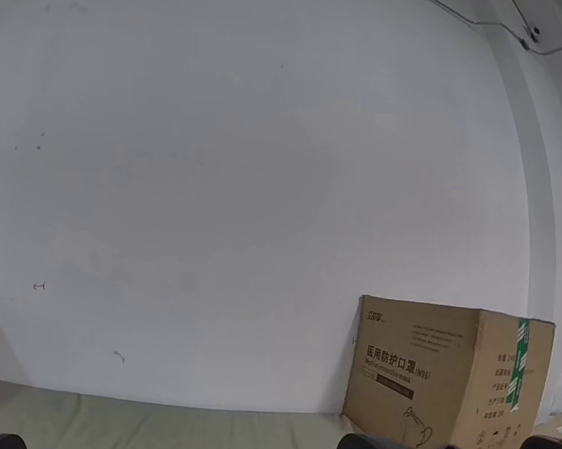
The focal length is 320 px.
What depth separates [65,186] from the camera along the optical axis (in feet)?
3.288

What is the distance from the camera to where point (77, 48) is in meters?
1.110

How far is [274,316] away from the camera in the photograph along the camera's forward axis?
46.25 inches

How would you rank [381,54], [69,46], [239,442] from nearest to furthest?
[239,442], [69,46], [381,54]

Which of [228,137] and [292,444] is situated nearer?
[292,444]

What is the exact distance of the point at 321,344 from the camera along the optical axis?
4.009ft

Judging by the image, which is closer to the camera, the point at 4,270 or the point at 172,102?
the point at 4,270

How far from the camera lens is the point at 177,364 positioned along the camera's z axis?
1.024 metres

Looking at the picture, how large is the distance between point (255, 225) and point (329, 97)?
0.700m

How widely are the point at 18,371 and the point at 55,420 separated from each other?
371mm

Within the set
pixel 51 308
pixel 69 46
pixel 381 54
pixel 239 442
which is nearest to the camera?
pixel 239 442

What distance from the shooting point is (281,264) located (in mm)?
1216

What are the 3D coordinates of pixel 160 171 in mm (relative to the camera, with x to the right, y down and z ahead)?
(-431, -206, 1129)

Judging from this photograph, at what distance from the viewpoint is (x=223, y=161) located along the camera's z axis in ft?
3.978

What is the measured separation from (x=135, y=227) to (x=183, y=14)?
1.043 meters

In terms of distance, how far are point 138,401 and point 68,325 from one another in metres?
0.386

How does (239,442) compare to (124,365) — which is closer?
(239,442)

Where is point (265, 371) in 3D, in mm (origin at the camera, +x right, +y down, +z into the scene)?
(-39, 546, 1128)

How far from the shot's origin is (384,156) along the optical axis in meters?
1.454

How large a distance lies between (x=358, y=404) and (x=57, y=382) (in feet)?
3.844

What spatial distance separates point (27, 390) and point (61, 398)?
0.147 m

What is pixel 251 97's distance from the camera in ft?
4.272

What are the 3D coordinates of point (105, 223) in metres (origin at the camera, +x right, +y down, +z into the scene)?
(-0.615, -0.023, 1.030)
